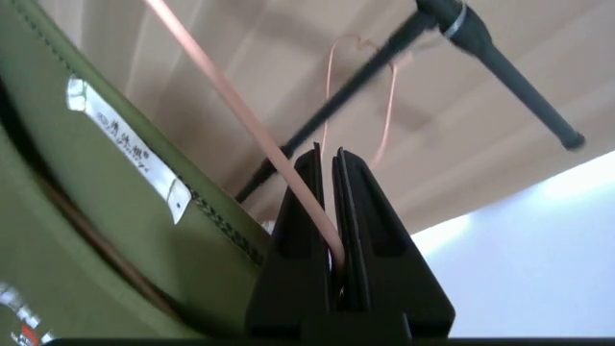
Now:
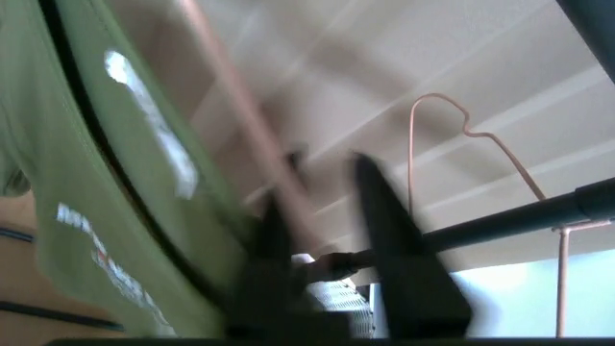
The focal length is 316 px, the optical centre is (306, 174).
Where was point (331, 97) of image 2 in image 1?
[273, 52]
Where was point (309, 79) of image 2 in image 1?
[254, 36]
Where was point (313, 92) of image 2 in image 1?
[259, 49]
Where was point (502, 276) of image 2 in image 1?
[451, 229]
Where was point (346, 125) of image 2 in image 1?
[290, 79]
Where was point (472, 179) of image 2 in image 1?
[404, 129]
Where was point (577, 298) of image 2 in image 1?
[509, 234]
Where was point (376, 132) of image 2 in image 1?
[314, 84]
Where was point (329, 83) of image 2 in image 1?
[269, 39]
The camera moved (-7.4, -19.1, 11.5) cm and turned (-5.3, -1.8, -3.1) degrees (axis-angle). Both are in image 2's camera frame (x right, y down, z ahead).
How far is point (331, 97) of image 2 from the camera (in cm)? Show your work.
Same point in image 1: (273, 52)
Lens distortion: small
Without the rotation = (273, 52) rotated by (5.3, 1.8, 3.1) degrees = (290, 16)
Parallax in y = 16 - 97 = -81 px
Pixels from centre = 16 - 174 = -158 px
Depth = (focal length × move down - pixels from centre × move ahead) / parallax = (316 × (-19.1) - (-158) × 11.5) / (-81) = (-6035.6 - (-1817)) / (-81) = -4218.6 / (-81) = 52.1 cm
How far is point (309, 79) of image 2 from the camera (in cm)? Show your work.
Same point in image 1: (254, 36)
Lens distortion: small
Without the rotation = (254, 36) rotated by (5.3, 1.8, 3.1) degrees = (271, -2)
Parallax in y = -2 - 79 = -81 px
Pixels from centre = -2 - 174 = -176 px
Depth = (focal length × move down - pixels from centre × move ahead) / parallax = (316 × (-19.1) - (-176) × 11.5) / (-81) = (-6035.6 - (-2024)) / (-81) = -4011.6 / (-81) = 49.5 cm
